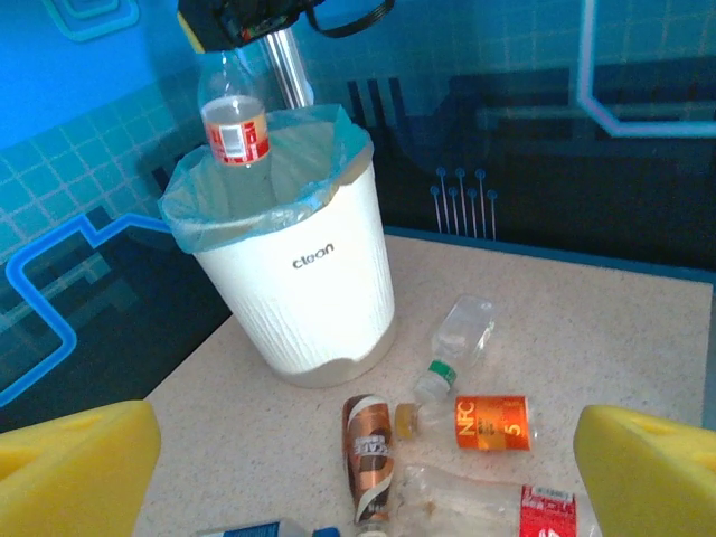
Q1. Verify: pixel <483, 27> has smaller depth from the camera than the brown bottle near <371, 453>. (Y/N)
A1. N.

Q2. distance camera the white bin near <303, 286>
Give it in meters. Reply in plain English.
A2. About 0.498 m.

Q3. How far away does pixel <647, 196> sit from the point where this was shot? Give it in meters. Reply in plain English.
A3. Looks like 0.615 m.

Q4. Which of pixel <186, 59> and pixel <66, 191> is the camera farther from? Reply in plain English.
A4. That would be pixel <186, 59>.

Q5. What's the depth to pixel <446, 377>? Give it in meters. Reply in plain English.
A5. Roughly 0.543 m.

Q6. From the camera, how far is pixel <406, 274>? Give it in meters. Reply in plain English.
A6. The depth is 0.783 m.

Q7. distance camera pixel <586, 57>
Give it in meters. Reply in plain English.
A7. Somewhere near 0.550 m.

